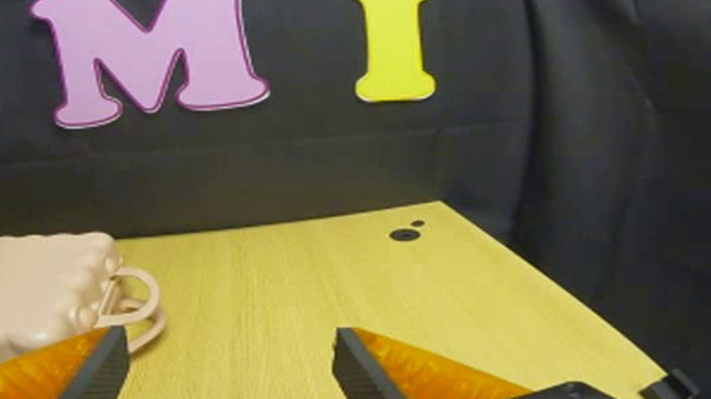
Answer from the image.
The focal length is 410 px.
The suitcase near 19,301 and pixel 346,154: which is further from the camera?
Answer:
pixel 346,154
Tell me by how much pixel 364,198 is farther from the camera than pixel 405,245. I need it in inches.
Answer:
4.4 in
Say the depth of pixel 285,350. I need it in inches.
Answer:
17.7 in
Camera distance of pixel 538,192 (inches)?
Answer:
36.1 in
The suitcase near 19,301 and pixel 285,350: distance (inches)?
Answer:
12.4 in
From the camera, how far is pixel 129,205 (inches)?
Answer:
25.6 in
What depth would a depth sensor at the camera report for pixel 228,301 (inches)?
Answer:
21.4 in
